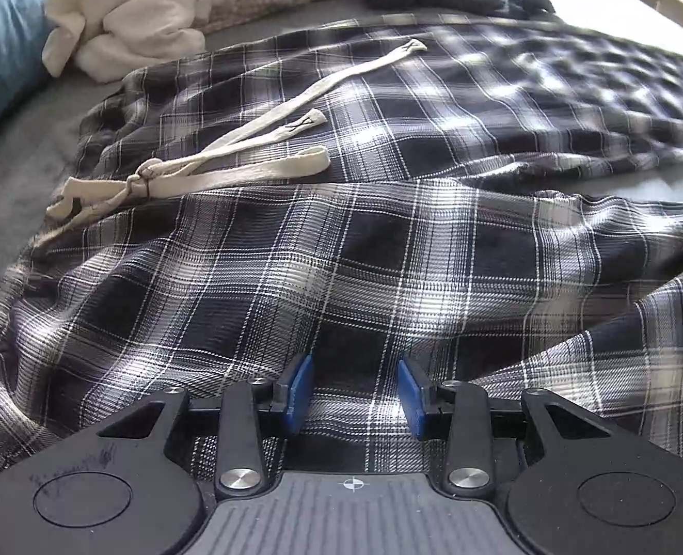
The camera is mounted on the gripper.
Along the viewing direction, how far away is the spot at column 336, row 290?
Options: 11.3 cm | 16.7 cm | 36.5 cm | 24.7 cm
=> 16.7 cm
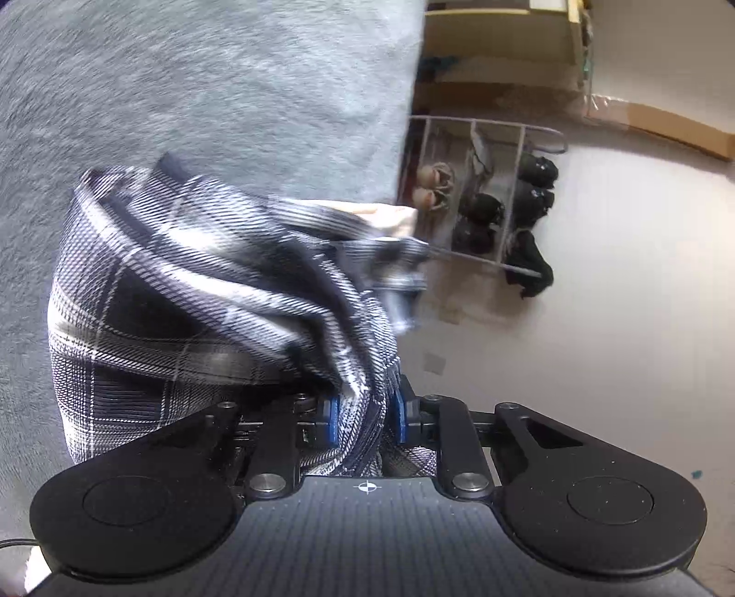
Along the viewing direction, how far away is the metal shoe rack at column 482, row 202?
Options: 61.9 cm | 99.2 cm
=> 99.2 cm
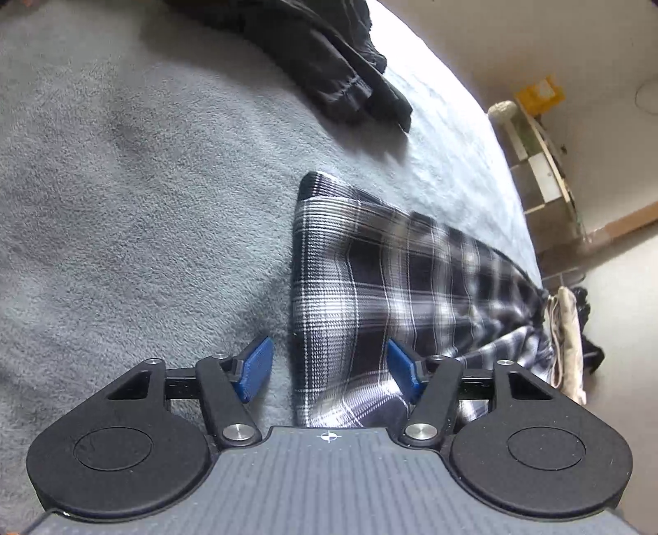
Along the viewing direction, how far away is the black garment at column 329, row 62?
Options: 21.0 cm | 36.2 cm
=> 21.0 cm
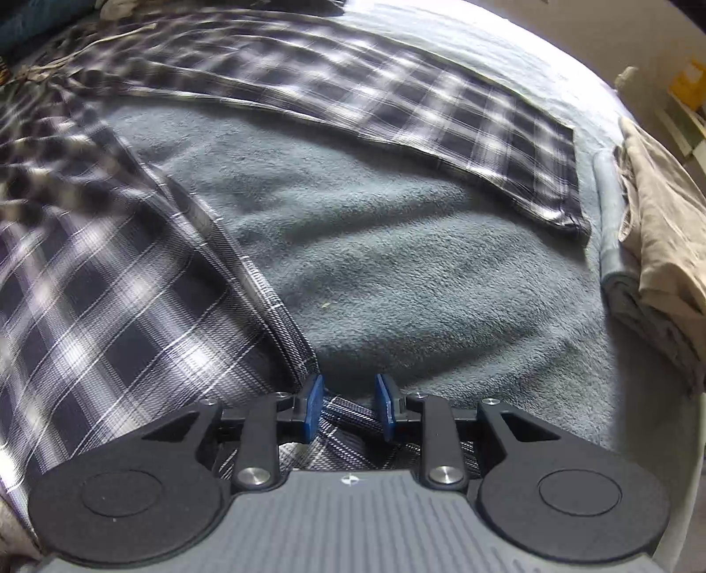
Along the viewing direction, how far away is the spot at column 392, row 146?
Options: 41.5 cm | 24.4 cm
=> 24.4 cm
